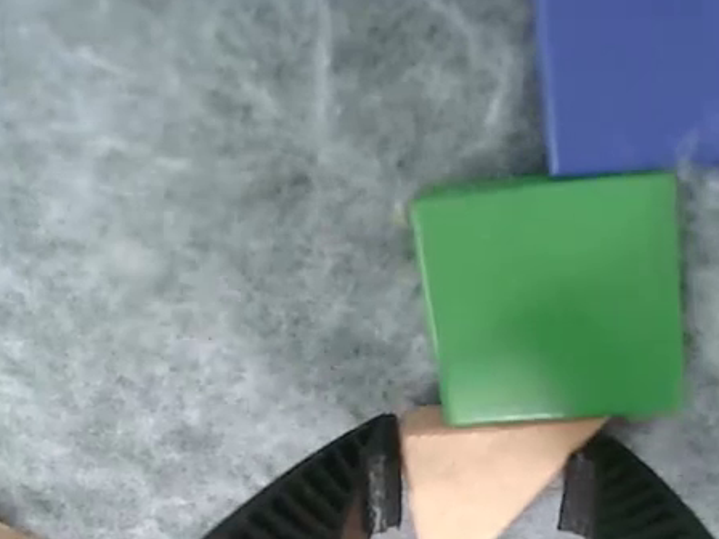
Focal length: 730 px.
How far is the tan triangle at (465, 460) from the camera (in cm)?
11.8
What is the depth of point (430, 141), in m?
0.101
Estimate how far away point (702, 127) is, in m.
0.094
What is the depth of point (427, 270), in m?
0.102
